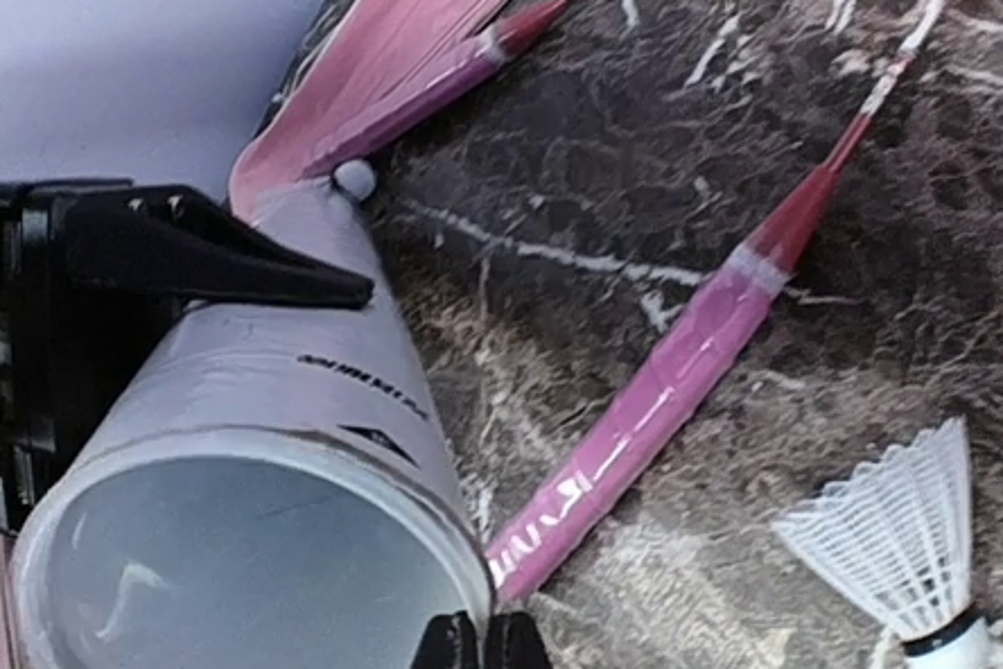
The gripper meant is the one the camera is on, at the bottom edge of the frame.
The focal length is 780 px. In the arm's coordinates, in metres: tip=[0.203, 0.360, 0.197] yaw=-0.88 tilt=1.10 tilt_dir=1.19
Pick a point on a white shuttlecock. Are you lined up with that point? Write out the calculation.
White shuttlecock: at (884, 534)
Spot straight below the gripper: (841, 597)
Error right in the picture ≈ 0.018 m
Error up in the picture ≈ 0.015 m
Picture right, in the arm's axes = (cos(yaw), sin(yaw)) = (cos(-0.88), sin(-0.88)) = (0.637, -0.771)
Picture up, in the arm's axes = (-sin(yaw), cos(yaw)) = (0.771, 0.637)
Move = error right × picture right + error up × picture up = 0.018 × (0.637, -0.771) + 0.015 × (0.771, 0.637) = (0.023, -0.004) m
New position = tip + move = (0.203, 0.360) + (0.023, -0.004) = (0.226, 0.356) m
Length of the move = √(0.023² + (-0.004)²) = 0.023 m
Lined up (within 0.02 m)? 0.023 ≥ 0.02, so no
